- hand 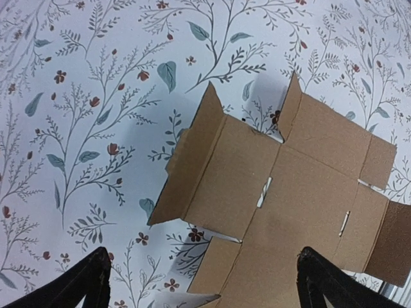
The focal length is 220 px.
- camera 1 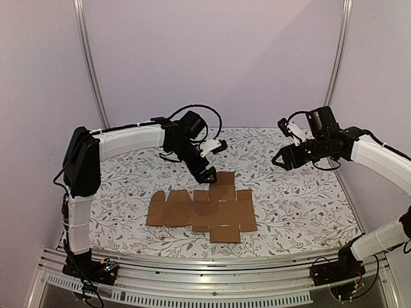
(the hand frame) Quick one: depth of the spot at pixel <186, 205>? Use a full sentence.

The camera sees the spot at pixel <186, 205> at a depth of 18.4 cm.

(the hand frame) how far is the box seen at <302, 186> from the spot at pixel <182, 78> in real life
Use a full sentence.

In the real scene, the spot at pixel <182, 78> and the box seen at <302, 186> are separated by 15.7 cm, point to point.

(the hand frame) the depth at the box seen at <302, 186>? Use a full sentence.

From the look of it, the box seen at <302, 186> is 19.8 cm from the camera.

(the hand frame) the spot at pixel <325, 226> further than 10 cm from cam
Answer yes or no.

yes

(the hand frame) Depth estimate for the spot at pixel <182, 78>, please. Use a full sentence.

The camera's distance to the spot at pixel <182, 78> comes out to 20.5 cm.

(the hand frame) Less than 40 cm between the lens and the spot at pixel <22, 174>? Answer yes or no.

yes

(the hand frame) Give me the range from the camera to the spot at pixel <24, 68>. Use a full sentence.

The image puts the spot at pixel <24, 68> at a depth of 19.8 cm.

